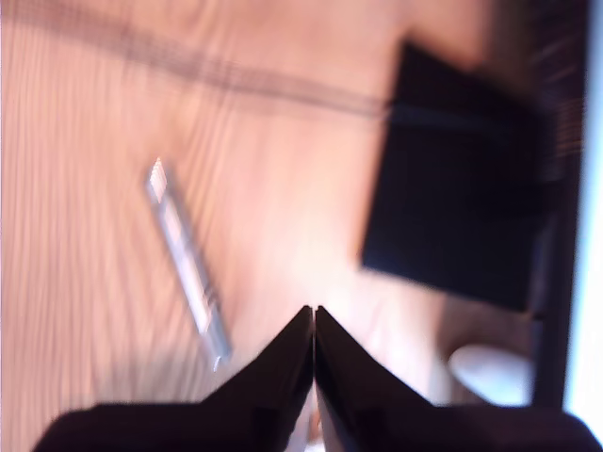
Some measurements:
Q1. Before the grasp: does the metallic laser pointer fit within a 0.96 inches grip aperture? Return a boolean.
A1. True

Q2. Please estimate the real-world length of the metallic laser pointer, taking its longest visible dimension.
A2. Probably 4.6 inches.

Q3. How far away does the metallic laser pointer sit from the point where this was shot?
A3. Roughly 9.6 inches.

